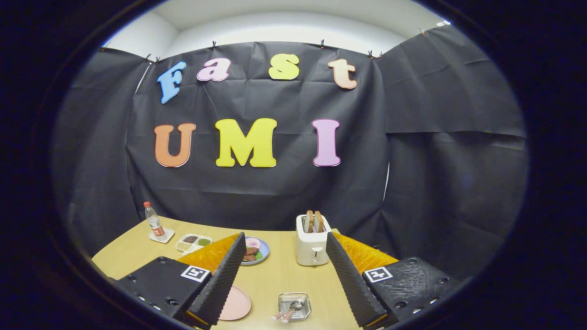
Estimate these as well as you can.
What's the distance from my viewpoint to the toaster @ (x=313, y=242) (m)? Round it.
0.46 m

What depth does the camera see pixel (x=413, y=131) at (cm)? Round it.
65 cm

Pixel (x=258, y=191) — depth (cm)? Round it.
89 cm

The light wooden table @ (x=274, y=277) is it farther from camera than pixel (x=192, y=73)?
Nope

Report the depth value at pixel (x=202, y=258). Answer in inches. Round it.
3 in

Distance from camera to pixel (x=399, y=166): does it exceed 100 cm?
Nope

